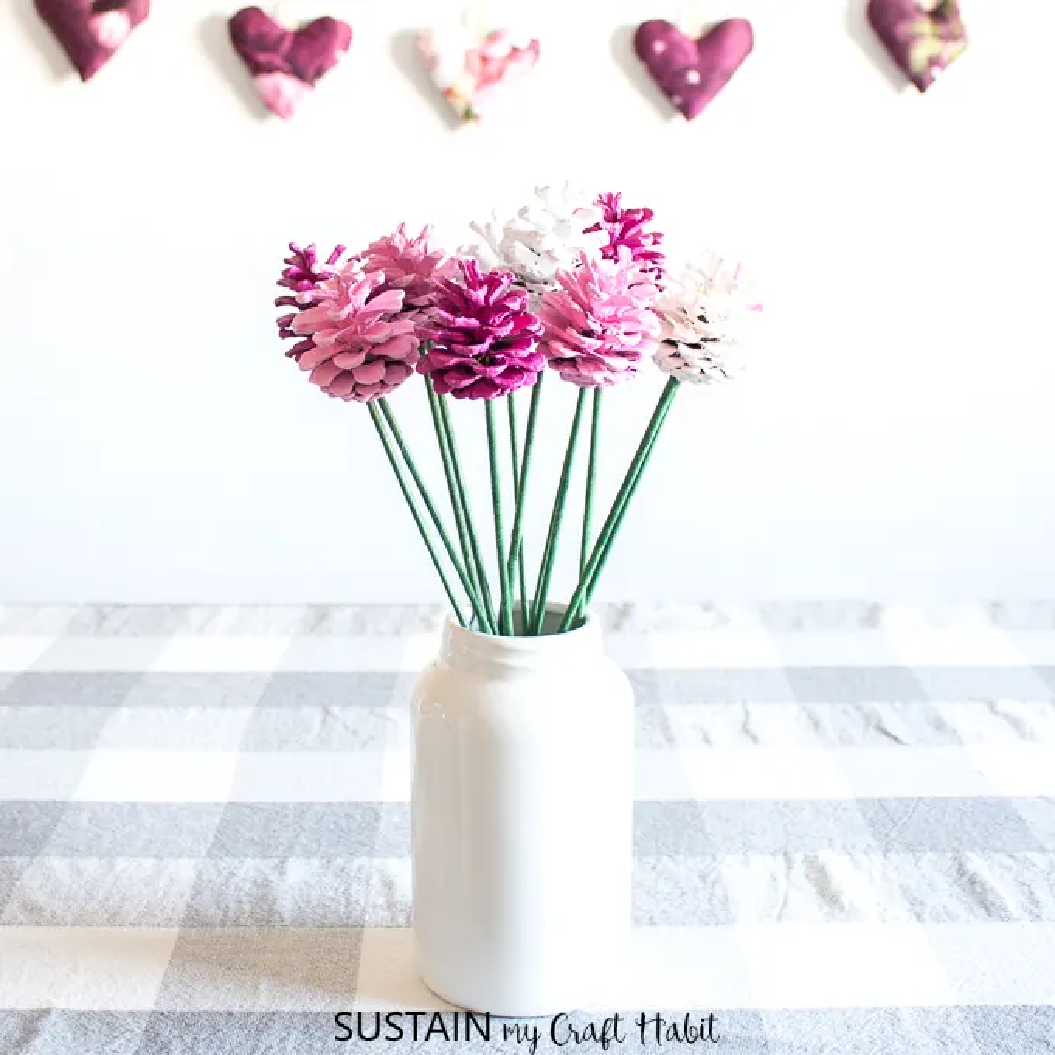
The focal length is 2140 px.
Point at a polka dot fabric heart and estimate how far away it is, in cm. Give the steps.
Position in the image: (692, 61)
Edges: (644, 65), (750, 53)
Apparent size = sqrt((750 - 644)**2 + (65 - 53)**2) = 107 px
Real size ~ 7.2 cm
Depth = focal length * real size / apparent size = 2140 * 7.2 / 107 = 144.0 cm
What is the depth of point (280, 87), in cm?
144.8
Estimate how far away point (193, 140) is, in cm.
147.2
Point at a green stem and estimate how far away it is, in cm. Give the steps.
Position in the image: (522, 492)
Edges: (522, 632), (540, 374)
Apparent size = sqrt((540 - 522)**2 + (632 - 374)**2) = 259 px
Real size ~ 11.4 cm
Depth = focal length * real size / apparent size = 2140 * 11.4 / 259 = 94.2 cm
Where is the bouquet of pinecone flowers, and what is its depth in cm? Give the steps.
Position in the image: (500, 351)
Edges: (388, 458), (719, 258)
Apparent size = sqrt((719 - 388)**2 + (458 - 258)**2) = 387 px
Real size ~ 16.2 cm
Depth = focal length * real size / apparent size = 2140 * 16.2 / 387 = 89.6 cm
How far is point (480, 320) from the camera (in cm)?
86.6
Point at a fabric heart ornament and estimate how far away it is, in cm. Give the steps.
Position in the image: (287, 56)
Edges: (235, 48), (340, 59)
Apparent size = sqrt((340 - 235)**2 + (59 - 48)**2) = 106 px
Real size ~ 7.1 cm
Depth = focal length * real size / apparent size = 2140 * 7.1 / 106 = 143.3 cm
